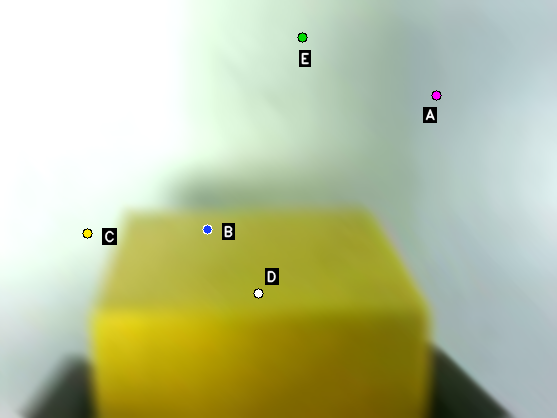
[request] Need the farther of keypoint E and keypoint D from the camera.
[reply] keypoint E
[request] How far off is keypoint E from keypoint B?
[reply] about 43 mm
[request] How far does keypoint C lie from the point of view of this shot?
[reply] about 162 mm
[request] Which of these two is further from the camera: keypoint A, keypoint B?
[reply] keypoint A
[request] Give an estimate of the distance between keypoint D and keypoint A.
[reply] about 69 mm
